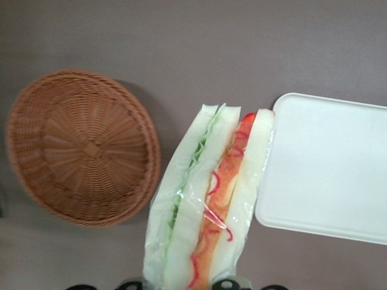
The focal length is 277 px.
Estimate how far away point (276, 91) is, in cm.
51.2
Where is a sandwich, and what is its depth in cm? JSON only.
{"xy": [207, 211], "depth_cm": 12.3}
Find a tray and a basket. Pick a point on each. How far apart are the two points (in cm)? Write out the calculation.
Tray: at (356, 172), depth ≈ 53.6 cm
Basket: at (79, 143), depth ≈ 55.0 cm
Offset in the image plane ≈ 55.2 cm
Depth offset = 55.0 − 53.6 = 1.4 cm
Straight-line distance = √(offset in the image plane² + depth offset²) = √(55.2² + 1.4²) = 55.2 cm
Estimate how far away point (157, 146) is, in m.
0.497
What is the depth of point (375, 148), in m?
0.522
